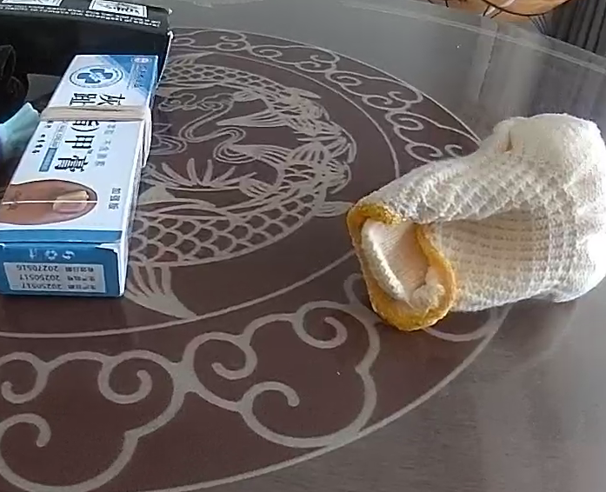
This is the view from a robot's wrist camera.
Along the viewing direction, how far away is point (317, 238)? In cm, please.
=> Its depth is about 18.9 cm.
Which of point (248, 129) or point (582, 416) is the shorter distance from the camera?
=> Point (582, 416) is closer to the camera.
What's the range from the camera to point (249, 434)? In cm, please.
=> It's about 12.7 cm away.
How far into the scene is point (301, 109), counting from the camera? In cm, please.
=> It's about 26.9 cm away.
